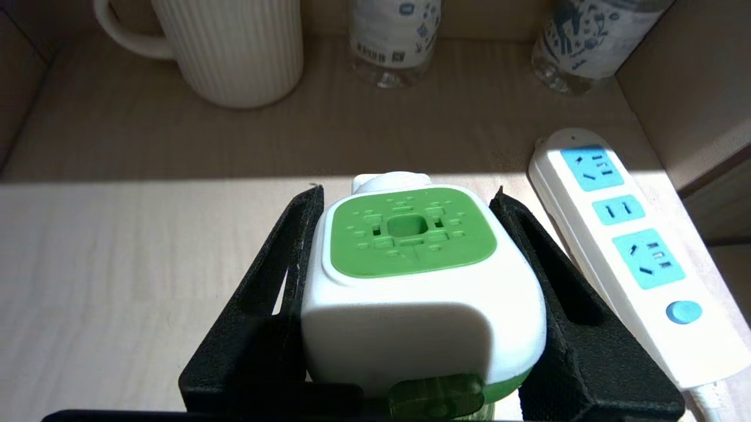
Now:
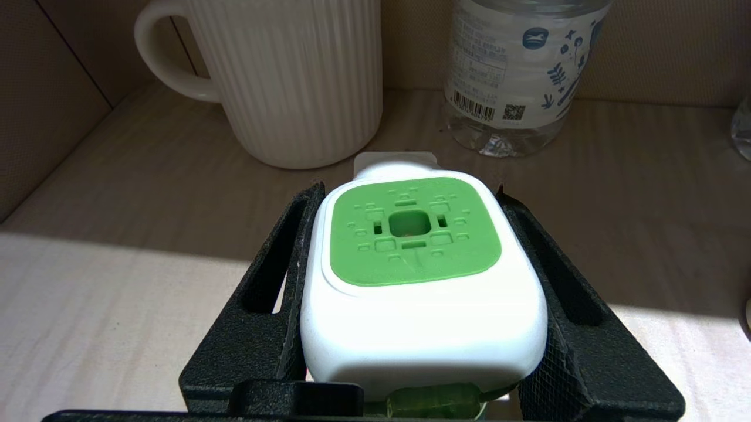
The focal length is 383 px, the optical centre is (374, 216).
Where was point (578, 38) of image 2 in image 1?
[433, 7]
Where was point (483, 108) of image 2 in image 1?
[378, 54]
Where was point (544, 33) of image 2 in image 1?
[412, 5]
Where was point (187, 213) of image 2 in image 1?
[168, 149]
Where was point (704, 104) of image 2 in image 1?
[518, 41]
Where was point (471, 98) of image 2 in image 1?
[369, 48]
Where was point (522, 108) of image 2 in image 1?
[403, 53]
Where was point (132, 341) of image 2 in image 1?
[163, 240]
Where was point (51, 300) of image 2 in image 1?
[84, 224]
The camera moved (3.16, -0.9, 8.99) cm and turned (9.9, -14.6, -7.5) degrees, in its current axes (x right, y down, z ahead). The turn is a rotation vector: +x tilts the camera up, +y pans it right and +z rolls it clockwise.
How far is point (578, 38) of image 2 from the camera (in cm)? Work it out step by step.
In image 1: (433, 7)
Lens distortion: small
Corrected for the turn = (433, 7) rotated by (-9.9, 14.6, 7.5) degrees = (554, 89)
Shift in y = 89 - 38 = 51 px
Pixels from centre = 89 - 216 = -127 px
Depth = (focal length · move down - pixels from centre · move ahead) / shift = (383 · (-0.9) - (-127) · 8.99) / 51 = (-344.7 - (-1141.73)) / 51 = 797.03 / 51 = 15.6 cm
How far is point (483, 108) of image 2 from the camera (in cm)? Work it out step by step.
In image 1: (378, 54)
Lens distortion: small
Corrected for the turn = (378, 54) rotated by (-9.9, 14.6, 7.5) degrees = (492, 131)
Shift in y = 131 - 108 = 23 px
Pixels from centre = 131 - 216 = -85 px
Depth = (focal length · move down - pixels from centre · move ahead) / shift = (383 · (-0.9) - (-85) · 8.99) / 23 = (-344.7 - (-764.15)) / 23 = 419.45 / 23 = 18.2 cm
